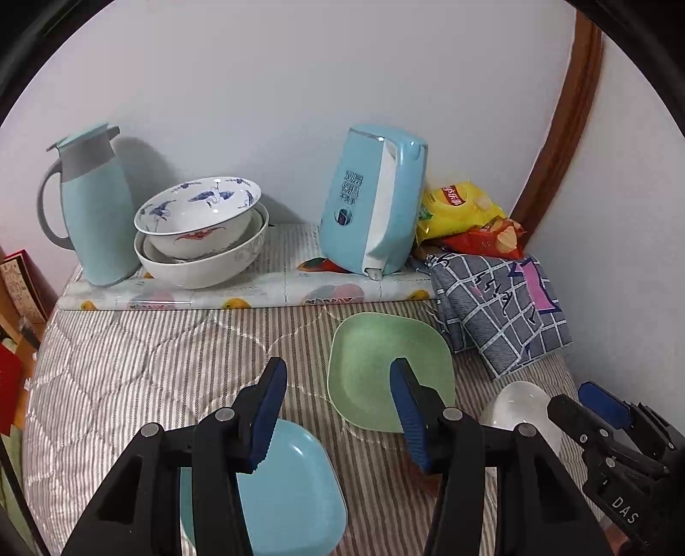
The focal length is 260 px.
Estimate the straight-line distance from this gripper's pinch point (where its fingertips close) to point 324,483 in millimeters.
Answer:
142

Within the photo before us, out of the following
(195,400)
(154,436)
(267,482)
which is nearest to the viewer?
(154,436)

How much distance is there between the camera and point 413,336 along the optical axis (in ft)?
1.042

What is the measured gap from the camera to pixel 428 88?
12.14 inches

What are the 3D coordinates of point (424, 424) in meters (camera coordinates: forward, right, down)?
(0.074, 0.027, 0.040)

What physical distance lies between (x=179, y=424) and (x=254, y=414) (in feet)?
0.712

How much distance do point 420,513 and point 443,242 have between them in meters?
0.408

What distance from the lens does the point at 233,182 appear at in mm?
357

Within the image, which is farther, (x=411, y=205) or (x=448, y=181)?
(x=448, y=181)

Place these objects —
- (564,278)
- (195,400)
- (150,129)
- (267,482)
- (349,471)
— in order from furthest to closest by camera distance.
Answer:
(564,278) > (150,129) > (195,400) > (349,471) > (267,482)

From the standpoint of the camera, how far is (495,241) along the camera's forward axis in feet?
1.220

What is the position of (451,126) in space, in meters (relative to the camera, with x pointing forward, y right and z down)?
(0.366, 0.202, -0.307)

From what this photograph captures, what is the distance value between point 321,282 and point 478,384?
248 mm

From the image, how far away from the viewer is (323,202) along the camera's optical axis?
446 mm

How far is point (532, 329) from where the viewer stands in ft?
1.102

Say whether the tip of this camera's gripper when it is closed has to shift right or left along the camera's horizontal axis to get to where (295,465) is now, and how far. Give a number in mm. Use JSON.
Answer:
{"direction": "left", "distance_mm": 39}

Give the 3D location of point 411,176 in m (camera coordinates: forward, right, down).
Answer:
(0.238, 0.074, -0.123)

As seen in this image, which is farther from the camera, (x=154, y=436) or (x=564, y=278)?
(x=564, y=278)

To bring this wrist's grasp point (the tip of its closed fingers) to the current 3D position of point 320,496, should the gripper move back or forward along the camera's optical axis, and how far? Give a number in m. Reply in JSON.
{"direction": "forward", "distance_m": 0.057}

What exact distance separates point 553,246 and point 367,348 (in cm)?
53.1

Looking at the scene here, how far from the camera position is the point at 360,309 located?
353mm

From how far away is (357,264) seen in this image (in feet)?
1.193

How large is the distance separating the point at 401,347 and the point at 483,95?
467 mm

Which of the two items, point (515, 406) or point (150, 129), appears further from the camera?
point (150, 129)

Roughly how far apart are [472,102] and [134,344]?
651mm

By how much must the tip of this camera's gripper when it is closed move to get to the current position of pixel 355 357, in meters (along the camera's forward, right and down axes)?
(0.174, 0.020, 0.035)

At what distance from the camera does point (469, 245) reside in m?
0.406
